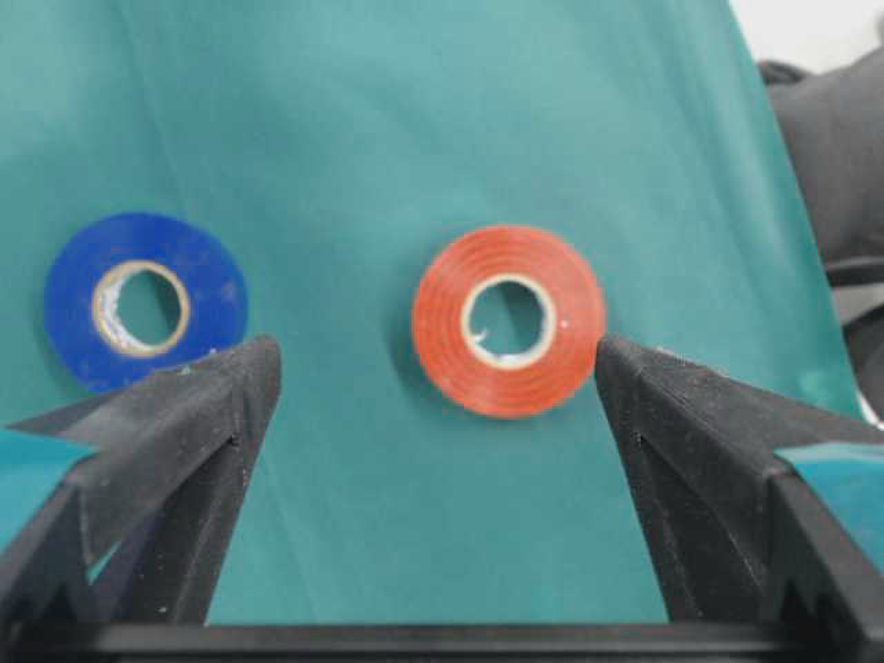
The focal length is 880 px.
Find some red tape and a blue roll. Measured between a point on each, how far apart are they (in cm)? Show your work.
Red tape: pixel (511, 386), depth ≈ 34.7 cm
Blue roll: pixel (120, 247), depth ≈ 34.9 cm
Offset in the image plane ≈ 16.4 cm
Depth offset = 34.9 − 34.7 = 0.2 cm
Distance = √(offset in the image plane² + depth offset²) = √(16.4² + 0.2²) = 16.4 cm
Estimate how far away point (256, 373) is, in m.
0.15
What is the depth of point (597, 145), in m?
0.36
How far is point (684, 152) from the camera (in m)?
0.36
